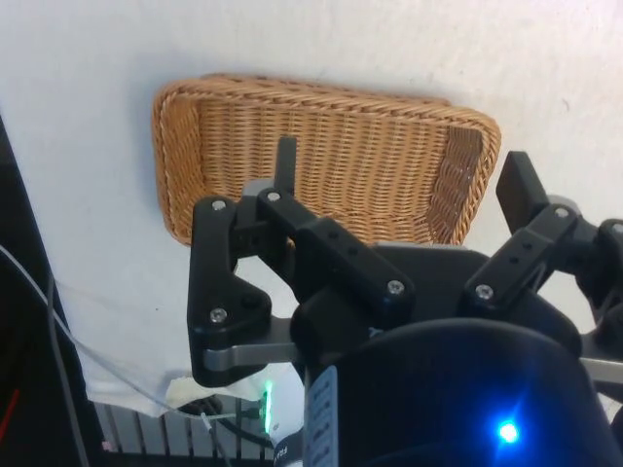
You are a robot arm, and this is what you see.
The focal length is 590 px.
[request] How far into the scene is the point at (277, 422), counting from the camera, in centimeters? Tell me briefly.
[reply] From the viewpoint of this photo, the point at (277, 422) is 81.9 cm away.
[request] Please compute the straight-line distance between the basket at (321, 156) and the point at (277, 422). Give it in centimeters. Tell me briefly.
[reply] The basket at (321, 156) and the point at (277, 422) sit about 41.5 cm from each other.
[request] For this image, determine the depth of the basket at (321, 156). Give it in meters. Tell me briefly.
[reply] The distance from the camera to the basket at (321, 156) is 0.577 m.
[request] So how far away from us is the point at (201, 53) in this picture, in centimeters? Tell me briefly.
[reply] From where the picture was taken, the point at (201, 53) is about 52.3 cm away.
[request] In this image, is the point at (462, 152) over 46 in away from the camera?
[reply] Nope.
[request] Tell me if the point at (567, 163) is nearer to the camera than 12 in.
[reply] Nope.
